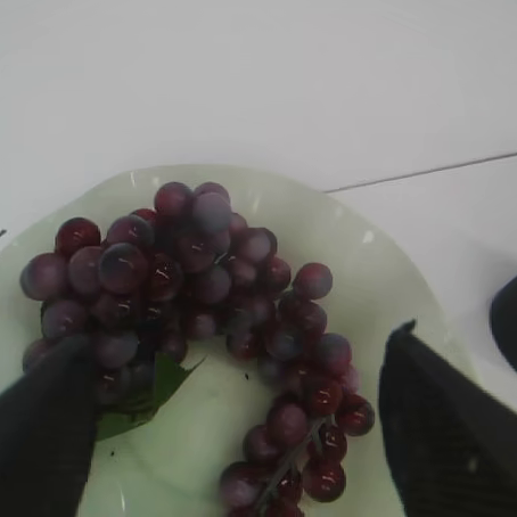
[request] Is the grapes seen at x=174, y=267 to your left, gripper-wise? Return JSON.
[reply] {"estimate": true}
